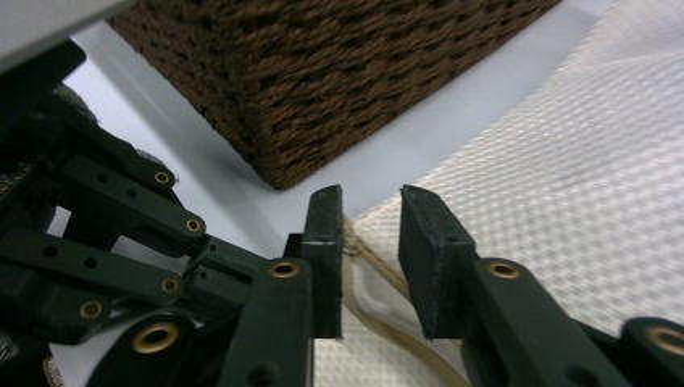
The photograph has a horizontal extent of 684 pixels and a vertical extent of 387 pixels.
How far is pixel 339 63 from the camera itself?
155mm

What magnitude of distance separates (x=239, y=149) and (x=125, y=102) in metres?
0.105

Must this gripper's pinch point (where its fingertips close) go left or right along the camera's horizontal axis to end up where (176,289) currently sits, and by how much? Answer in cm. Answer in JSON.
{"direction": "left", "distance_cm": 6.3}

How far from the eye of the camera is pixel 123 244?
0.574 feet

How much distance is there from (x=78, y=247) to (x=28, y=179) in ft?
0.076

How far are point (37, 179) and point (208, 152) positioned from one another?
10.9cm

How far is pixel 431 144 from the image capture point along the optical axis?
0.662ft

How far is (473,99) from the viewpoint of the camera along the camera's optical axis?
22.0cm

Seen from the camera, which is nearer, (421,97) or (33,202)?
(33,202)

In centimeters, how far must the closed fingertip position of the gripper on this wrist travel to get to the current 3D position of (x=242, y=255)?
4.9

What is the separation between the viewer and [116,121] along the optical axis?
0.225 metres

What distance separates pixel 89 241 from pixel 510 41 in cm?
28.0

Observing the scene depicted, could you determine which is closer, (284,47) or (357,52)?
(284,47)

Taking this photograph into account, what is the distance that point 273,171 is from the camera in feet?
0.564

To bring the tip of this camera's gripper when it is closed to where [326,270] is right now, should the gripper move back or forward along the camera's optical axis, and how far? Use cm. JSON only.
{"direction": "back", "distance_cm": 4.3}

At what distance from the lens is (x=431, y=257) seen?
7.6 centimetres

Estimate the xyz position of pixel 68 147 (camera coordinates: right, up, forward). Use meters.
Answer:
(-0.086, 0.014, 0.110)

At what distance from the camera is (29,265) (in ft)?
0.298

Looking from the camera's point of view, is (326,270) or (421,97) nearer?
(326,270)

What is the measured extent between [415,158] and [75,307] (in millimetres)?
161

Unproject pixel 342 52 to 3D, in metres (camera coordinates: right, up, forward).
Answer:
(0.001, 0.061, 0.152)

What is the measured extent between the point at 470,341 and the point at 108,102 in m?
0.264

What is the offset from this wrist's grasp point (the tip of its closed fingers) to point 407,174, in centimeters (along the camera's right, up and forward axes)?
(2.7, 1.6, 7.8)

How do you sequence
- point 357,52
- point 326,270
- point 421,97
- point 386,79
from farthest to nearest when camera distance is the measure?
point 421,97 > point 386,79 > point 357,52 > point 326,270

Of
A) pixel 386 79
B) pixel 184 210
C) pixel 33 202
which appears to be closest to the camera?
pixel 33 202

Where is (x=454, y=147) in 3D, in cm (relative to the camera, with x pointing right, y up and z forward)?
(6.4, 2.6, 20.0)

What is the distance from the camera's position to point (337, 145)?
0.187 meters
